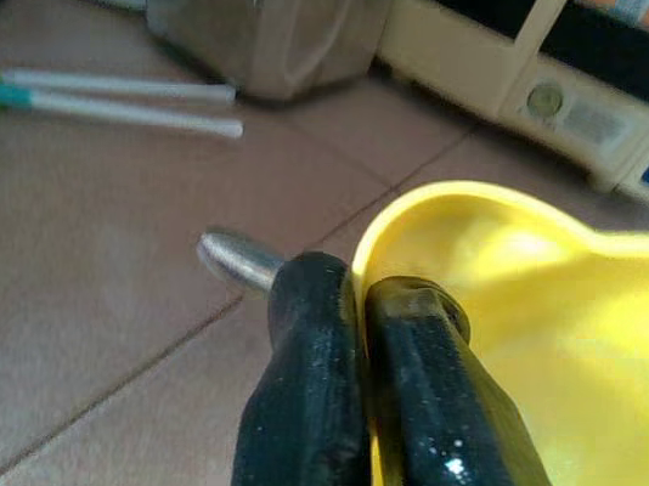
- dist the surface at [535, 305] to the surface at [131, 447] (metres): 0.11
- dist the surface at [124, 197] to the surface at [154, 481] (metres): 0.12
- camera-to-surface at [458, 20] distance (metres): 0.29
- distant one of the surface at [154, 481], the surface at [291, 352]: surface at [154, 481]
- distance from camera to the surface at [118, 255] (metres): 0.18
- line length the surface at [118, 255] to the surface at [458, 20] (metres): 0.24
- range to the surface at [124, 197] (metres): 0.21
